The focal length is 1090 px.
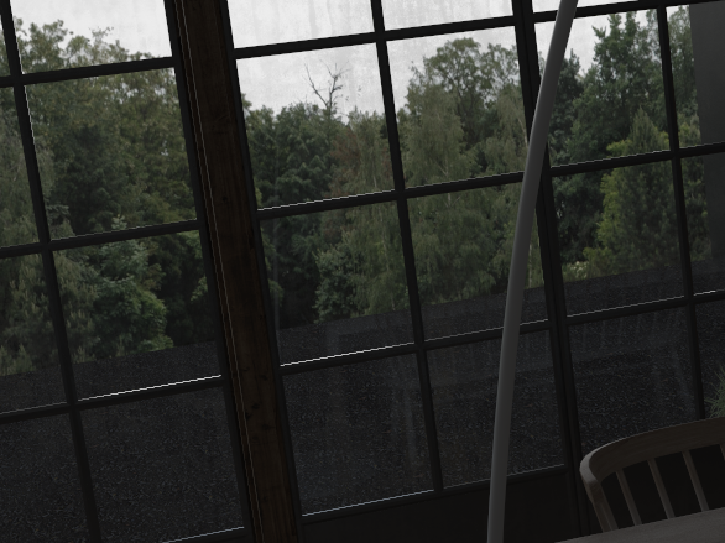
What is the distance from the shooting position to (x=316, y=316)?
9.89ft

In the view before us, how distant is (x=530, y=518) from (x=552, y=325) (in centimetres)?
57

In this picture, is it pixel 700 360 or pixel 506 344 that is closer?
pixel 506 344

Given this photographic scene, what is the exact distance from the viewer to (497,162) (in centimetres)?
305

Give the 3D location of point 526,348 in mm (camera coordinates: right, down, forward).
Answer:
(471, 220, 3125)

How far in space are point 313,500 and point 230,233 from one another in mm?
813

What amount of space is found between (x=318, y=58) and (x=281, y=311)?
0.69 m

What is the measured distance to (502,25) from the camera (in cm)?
300

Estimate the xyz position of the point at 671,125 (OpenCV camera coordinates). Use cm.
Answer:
(89, -42, 312)

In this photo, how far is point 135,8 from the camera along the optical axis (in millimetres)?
2844

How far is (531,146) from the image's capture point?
128 centimetres

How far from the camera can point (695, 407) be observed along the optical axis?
3.23 m

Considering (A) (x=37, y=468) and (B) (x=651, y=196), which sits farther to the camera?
(B) (x=651, y=196)

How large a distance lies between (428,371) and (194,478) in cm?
71

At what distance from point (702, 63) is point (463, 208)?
816 mm

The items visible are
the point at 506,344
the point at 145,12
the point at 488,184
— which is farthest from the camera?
the point at 488,184

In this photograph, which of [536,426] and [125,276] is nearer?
[125,276]

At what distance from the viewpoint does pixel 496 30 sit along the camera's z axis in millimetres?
3007

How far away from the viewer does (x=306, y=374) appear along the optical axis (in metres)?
3.03

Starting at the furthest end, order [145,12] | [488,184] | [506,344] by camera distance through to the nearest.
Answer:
[488,184]
[145,12]
[506,344]

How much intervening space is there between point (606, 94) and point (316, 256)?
0.94 metres

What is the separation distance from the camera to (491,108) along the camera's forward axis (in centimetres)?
303

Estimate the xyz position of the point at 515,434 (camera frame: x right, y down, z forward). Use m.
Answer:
(0.44, 0.47, 3.15)
